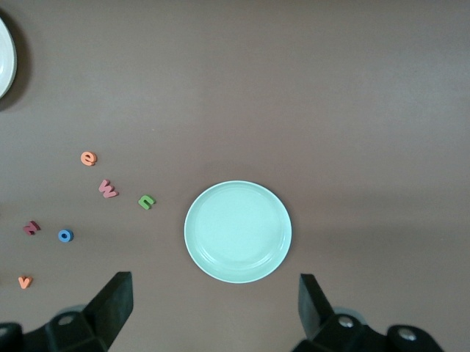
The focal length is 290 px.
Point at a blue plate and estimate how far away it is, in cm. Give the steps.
Pixel: (237, 225)
Opposite edges: (184, 231), (291, 231)
Size in pixels = 291 − 184 = 107 px
Real size ≈ 19.8 cm
Depth = focal length × real size ÷ size in pixels = 290 × 19.8 ÷ 107 = 53.7 cm
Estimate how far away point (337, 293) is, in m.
0.56
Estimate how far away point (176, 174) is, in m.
0.54
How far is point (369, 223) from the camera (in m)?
0.54
